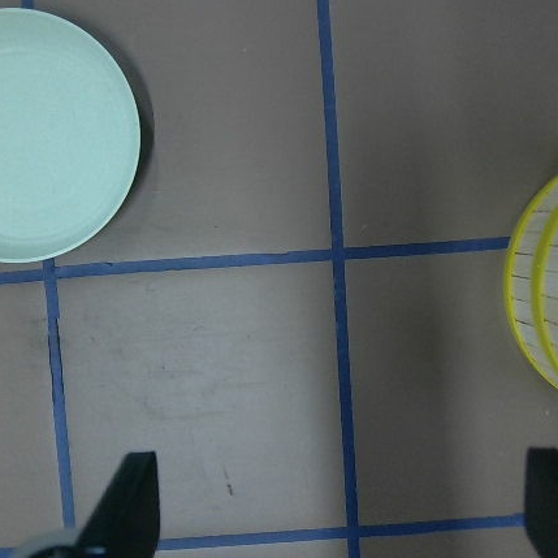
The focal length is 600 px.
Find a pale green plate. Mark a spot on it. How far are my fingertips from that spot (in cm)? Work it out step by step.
Where the fingertips would meet: pixel (337, 463), depth ≈ 16.0 cm
Pale green plate: pixel (14, 125), depth ≈ 49.5 cm
Ahead = object depth - fingertip depth = 49.5 - 16.0 = 33.5 cm
Right of the fingertips ≈ -24.1 cm
Down from the fingertips ≈ -15.7 cm
Total distance = √(ahead² + right² + down²) = √(33.5² + (-24.1)² + (-15.7)²) = 44.2 cm
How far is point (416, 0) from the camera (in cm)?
49.6
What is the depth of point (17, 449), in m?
0.512
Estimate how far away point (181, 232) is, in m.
0.504
